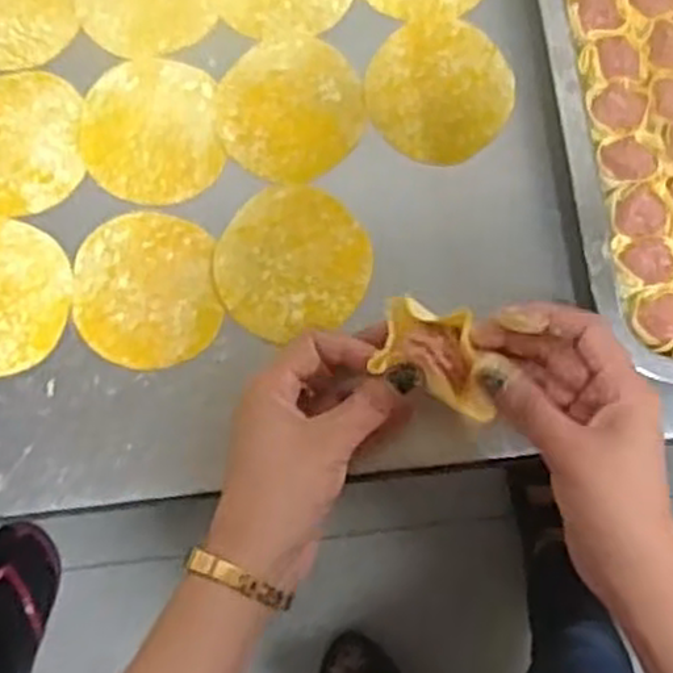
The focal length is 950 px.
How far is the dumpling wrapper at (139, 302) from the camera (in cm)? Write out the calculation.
Opposite edges: (147, 212), (147, 372)
Real size ≈ 8.6 cm
Apparent size = 372 − 212 = 160 px
Depth = focal length × real size / apparent size = 950 × 8.6 / 160 = 51.1 cm
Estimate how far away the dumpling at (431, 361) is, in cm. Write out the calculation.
Opposite edges: (372, 357), (494, 416)
Real size ≈ 6.3 cm
Apparent size = √((494 − 372)² + (416 − 357)²) = 136 px
Depth = focal length × real size / apparent size = 950 × 6.3 / 136 = 44.0 cm
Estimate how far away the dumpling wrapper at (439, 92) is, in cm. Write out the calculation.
Opposite edges: (363, 92), (515, 92)
Real size ≈ 8.6 cm
Apparent size = 515 − 363 = 152 px
Depth = focal length × real size / apparent size = 950 × 8.6 / 152 = 53.8 cm
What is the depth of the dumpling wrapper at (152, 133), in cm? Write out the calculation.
Opposite edges: (153, 58), (153, 208)
Real size ≈ 8.2 cm
Apparent size = 208 − 58 = 150 px
Depth = focal length × real size / apparent size = 950 × 8.2 / 150 = 51.9 cm
